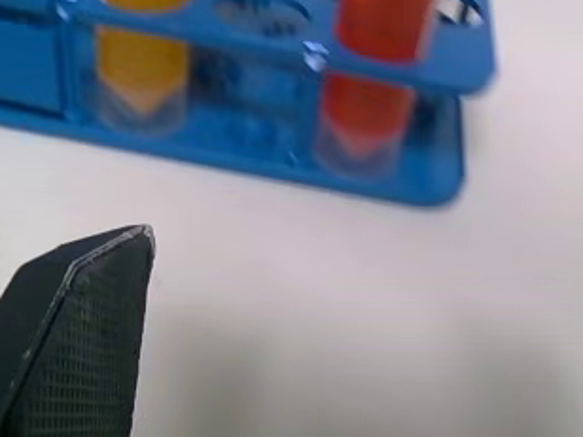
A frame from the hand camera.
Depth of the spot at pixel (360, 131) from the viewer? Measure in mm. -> Depth: 222mm.
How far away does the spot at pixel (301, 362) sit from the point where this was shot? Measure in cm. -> The spot at pixel (301, 362) sits about 17.7cm away.
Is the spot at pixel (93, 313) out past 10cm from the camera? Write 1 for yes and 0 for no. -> 0
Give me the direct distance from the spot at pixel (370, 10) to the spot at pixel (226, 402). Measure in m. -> About 0.109m.
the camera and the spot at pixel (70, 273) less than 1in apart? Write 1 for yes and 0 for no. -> 0
